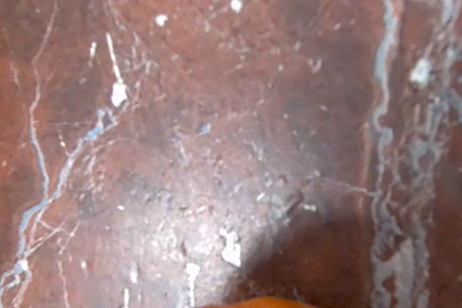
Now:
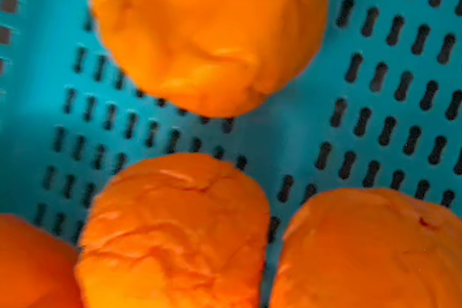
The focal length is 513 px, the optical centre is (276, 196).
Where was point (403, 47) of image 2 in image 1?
out of view
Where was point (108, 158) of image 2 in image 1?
out of view
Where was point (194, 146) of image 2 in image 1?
out of view
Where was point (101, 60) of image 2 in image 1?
out of view
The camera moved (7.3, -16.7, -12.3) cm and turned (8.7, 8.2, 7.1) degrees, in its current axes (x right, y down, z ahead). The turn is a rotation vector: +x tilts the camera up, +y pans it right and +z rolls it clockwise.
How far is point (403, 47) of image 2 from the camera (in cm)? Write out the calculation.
In image 1: out of view, so can't triangulate
Estimated depth ≈ 17.1 cm
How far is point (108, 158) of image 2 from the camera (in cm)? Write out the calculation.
In image 1: out of view, so can't triangulate
Estimated depth ≈ 19.6 cm
